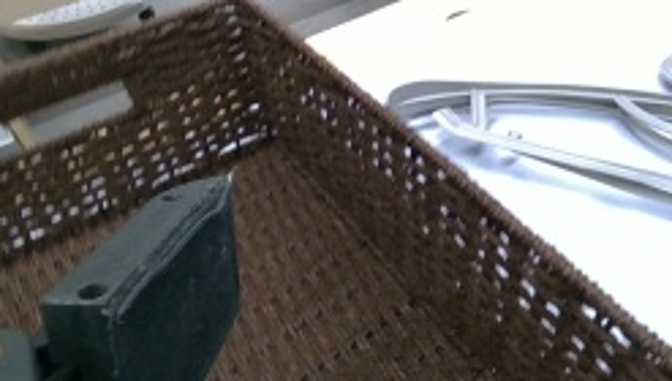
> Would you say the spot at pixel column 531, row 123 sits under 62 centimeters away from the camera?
Yes.
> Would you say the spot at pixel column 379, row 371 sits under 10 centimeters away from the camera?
No.
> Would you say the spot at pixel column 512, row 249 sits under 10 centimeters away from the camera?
No.
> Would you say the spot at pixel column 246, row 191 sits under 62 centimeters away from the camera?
Yes.
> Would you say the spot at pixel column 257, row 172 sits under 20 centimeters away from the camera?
No.
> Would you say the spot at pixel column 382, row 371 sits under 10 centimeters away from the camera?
No.
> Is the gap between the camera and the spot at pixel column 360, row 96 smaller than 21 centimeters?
No.
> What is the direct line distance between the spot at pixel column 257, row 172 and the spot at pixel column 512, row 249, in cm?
23.8
